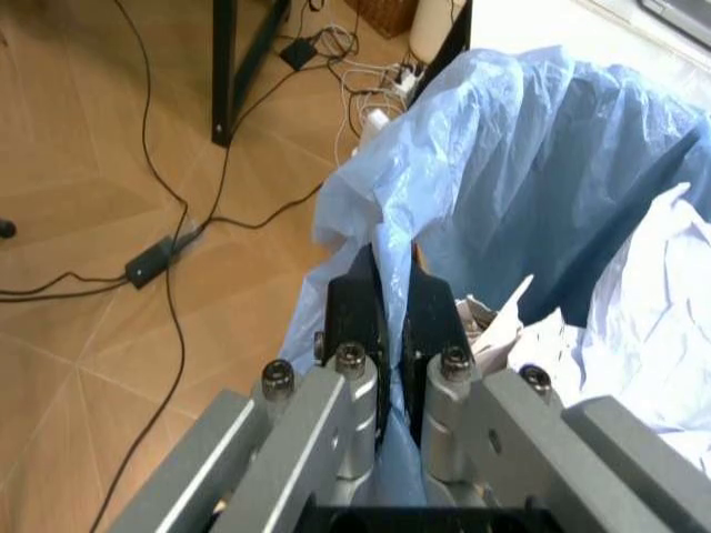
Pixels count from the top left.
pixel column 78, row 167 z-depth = 101.0 centimetres
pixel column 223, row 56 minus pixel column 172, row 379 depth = 16.1 centimetres
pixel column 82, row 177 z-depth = 100.1 centimetres
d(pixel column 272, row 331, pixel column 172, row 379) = 25.7 centimetres
